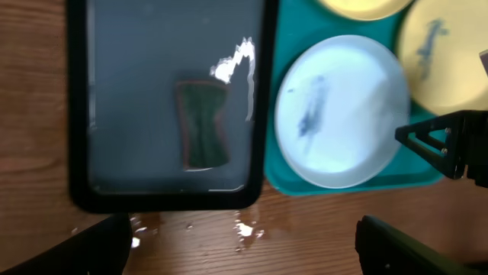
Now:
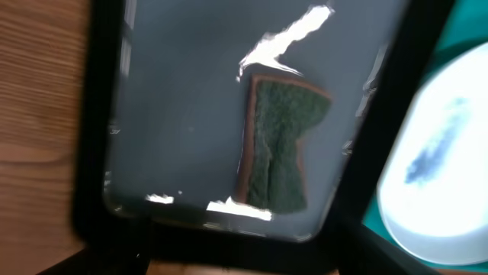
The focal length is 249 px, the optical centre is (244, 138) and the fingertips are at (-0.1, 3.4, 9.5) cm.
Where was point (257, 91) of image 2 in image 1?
[179, 92]
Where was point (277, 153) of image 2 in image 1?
[201, 128]
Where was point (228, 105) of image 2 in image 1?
[163, 104]
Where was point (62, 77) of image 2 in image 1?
[50, 104]
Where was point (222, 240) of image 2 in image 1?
[178, 196]
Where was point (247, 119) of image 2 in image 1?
[178, 110]
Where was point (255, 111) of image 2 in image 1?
[182, 104]
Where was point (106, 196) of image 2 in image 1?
[91, 183]
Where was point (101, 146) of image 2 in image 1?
[83, 145]
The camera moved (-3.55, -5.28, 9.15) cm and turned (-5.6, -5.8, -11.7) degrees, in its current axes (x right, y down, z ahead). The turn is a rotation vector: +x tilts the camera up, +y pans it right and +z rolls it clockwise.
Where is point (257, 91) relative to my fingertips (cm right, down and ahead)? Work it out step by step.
Match in image 1: (179, 92)
Lens distortion: small
With the camera's turn undone = (179, 92) rotated by (5.6, 5.8, 11.7) degrees = (217, 58)
Parallax in x = 217 − 257 = -40 px
Pixels from centre = 217 − 244 = -27 px
Depth = (focal length × move right − pixels from centre × move ahead) ÷ parallax = (249 × (-3.55) − (-27) × 9.15) ÷ (-40) = (-883.95 − (-247.05)) ÷ (-40) = -636.9 ÷ (-40) = 15.9 cm
Right of the camera = (x − centre x) × depth ÷ focal length = (257 − 244) × 15.9 ÷ 249 = 0.8 cm
Down from the camera = (y − centre y) × depth ÷ focal length = (91 − 138) × 15.9 ÷ 249 = -3.0 cm
From the fingertips = (right, down, depth) − fingertips = (0.8, -3.0, 15.9) − (-0.1, 3.4, 9.5) = (0.9, -6.4, 6.4) cm
Between the fingers? no
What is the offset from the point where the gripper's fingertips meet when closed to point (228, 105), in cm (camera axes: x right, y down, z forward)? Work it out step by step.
Match in image 1: (163, 104)
Lens distortion: small
With the camera's turn undone = (163, 104) rotated by (5.6, 5.8, 11.7) degrees = (199, 67)
Parallax in y = 67 − 105 = -38 px
Pixels from centre = 67 − 138 = -71 px
Depth = (focal length × move down − pixels from centre × move ahead) ÷ parallax = (249 × (-5.28) − (-71) × 9.15) ÷ (-38) = (-1314.72 − (-649.65)) ÷ (-38) = -665.07 ÷ (-38) = 17.5 cm
Right of the camera = (x − centre x) × depth ÷ focal length = (228 − 244) × 17.5 ÷ 249 = -1.1 cm
Down from the camera = (y − centre y) × depth ÷ focal length = (105 − 138) × 17.5 ÷ 249 = -2.3 cm
From the fingertips = (right, down, depth) − fingertips = (-1.1, -2.3, 17.5) − (-0.1, 3.4, 9.5) = (-1.0, -5.7, 8.0) cm
Between the fingers? no
